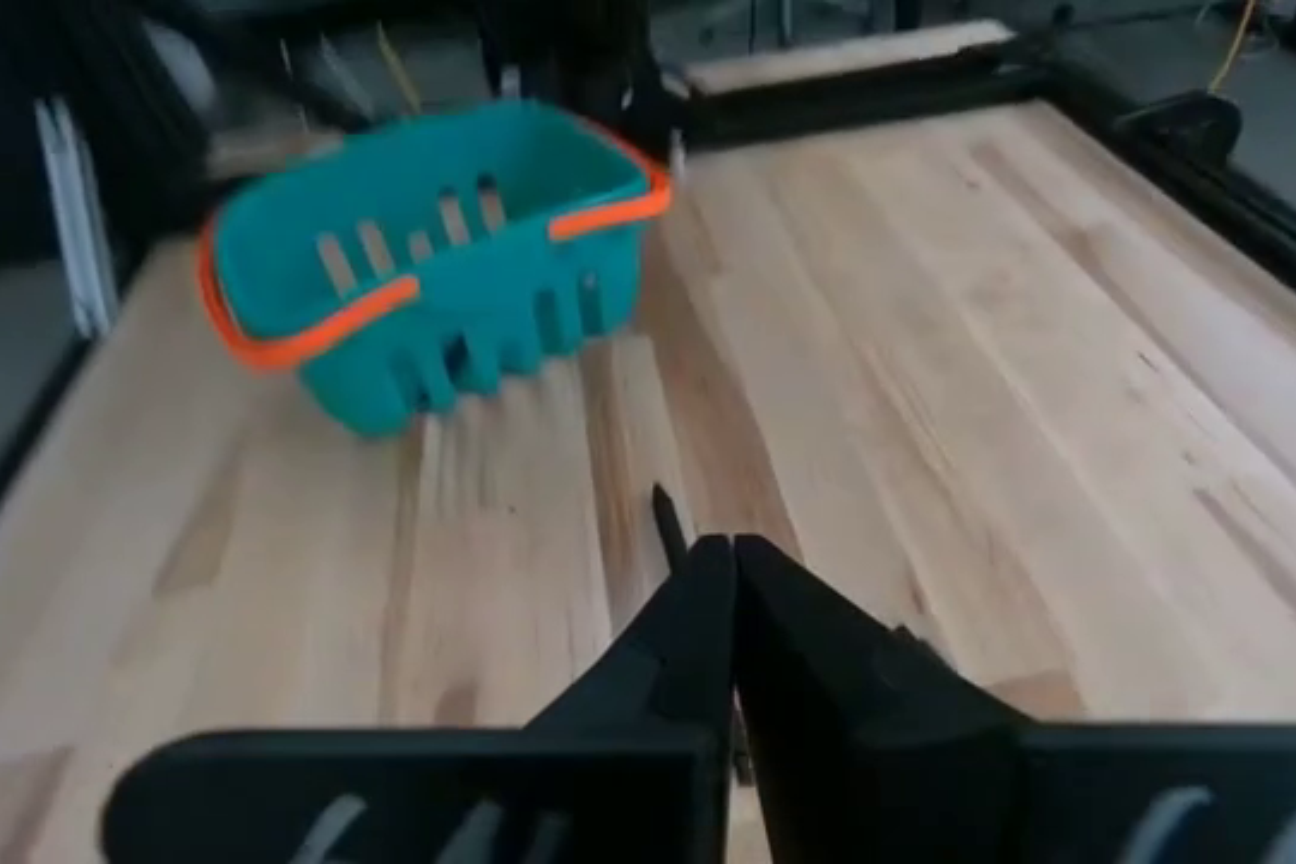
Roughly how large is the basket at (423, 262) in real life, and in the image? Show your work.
True size ≈ 22.3 cm
Opposite edges: (233, 354), (645, 159)
Size in pixels = √((645 - 233)² + (354 - 159)²) = 456 px
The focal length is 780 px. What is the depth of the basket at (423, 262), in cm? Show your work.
Depth = focal length × true size / size in pixels = 780 × 22.3 / 456 = 38.1 cm
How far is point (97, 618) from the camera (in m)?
0.354
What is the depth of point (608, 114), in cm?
58.9
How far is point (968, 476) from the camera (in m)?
0.369
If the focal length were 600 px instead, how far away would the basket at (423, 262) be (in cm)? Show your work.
Depth = focal length × true size / size in pixels = 600 × 22.3 / 456 = 29.3 cm
